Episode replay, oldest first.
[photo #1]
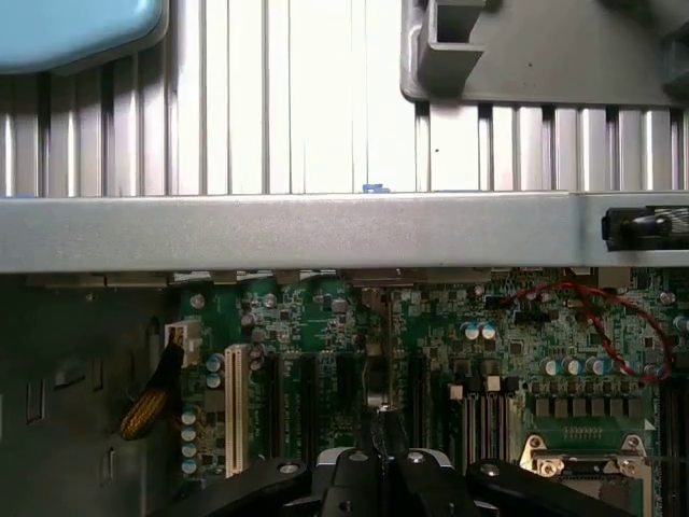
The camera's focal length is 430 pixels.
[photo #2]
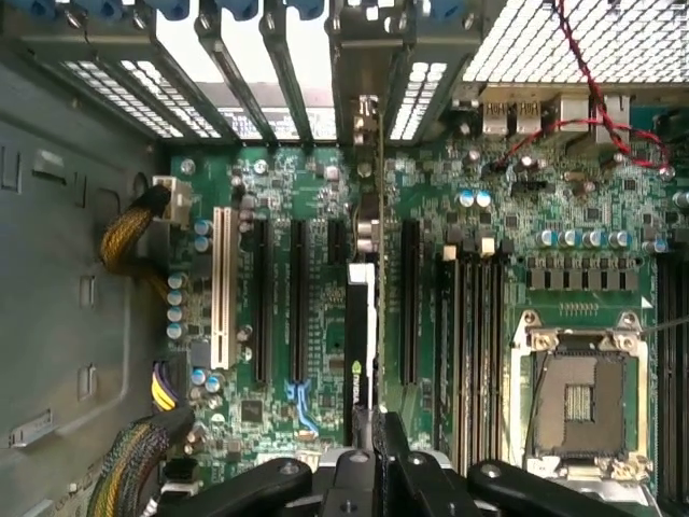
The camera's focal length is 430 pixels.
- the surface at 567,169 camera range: 23.7 cm
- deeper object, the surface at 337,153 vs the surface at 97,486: The surface at 337,153
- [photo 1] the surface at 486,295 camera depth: 24.2 cm
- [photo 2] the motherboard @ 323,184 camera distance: 23.9 cm
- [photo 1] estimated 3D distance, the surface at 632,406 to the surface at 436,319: 11.9 cm
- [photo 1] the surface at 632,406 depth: 23.4 cm
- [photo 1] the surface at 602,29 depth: 25.8 cm
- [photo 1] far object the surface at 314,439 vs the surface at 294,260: The surface at 314,439
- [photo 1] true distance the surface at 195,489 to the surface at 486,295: 19.9 cm
